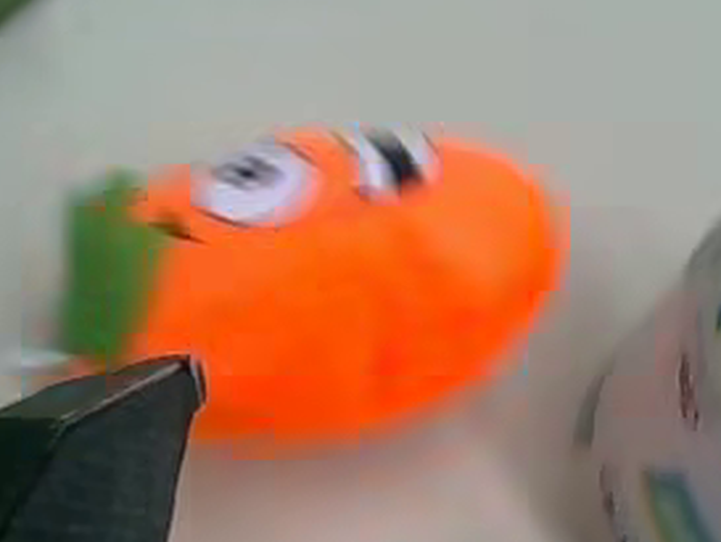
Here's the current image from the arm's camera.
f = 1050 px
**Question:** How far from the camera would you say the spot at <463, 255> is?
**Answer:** 7.5 in.

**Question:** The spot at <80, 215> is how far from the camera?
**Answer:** 7.6 in.

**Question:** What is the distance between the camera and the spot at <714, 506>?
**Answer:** 7.0 in.

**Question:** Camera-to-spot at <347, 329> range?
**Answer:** 7.2 in.

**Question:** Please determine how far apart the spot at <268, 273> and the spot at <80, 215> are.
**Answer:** 1.4 in.

